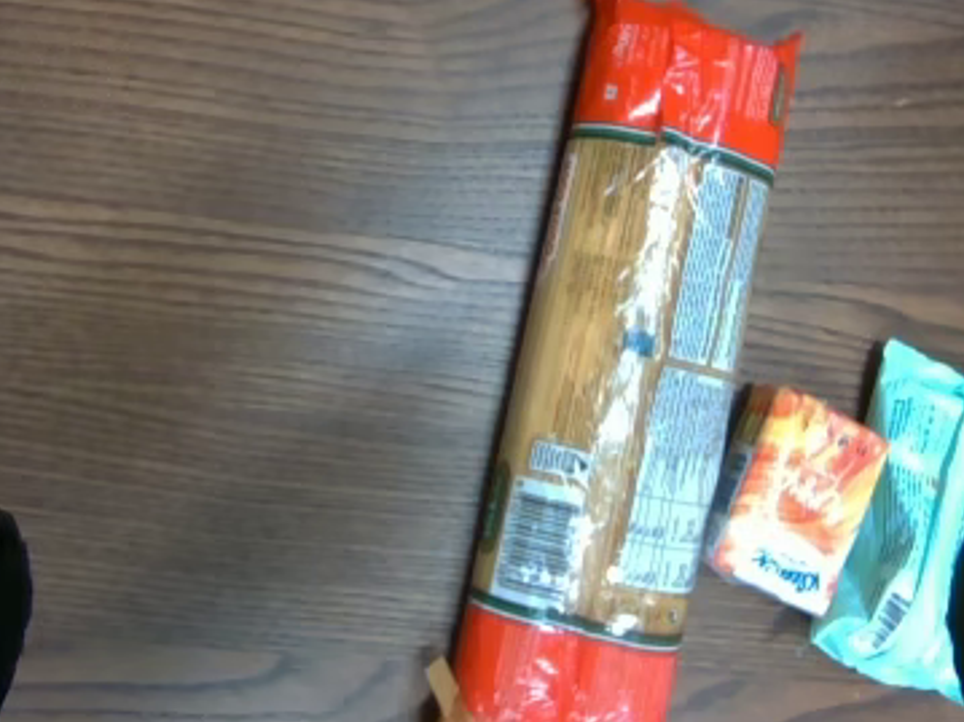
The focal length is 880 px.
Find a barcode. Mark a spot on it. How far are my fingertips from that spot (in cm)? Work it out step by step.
Where the fingertips would meet: at (469, 561), depth ≈ 9.5 cm
Barcode: at (535, 556), depth ≈ 31.6 cm
Forward = object depth - fingertip depth = 31.6 - 9.5 = 22.1 cm
Right of the fingertips ≈ 2.2 cm
Down from the fingertips ≈ 7.6 cm
Straight-line distance = sqrt(forward^2 + right^2 + down^2) = sqrt(22.1^2 + 2.2^2 + 7.6^2) = 23.5 cm
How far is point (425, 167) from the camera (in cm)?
35.4
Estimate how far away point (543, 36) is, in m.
0.365
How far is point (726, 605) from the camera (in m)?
0.355
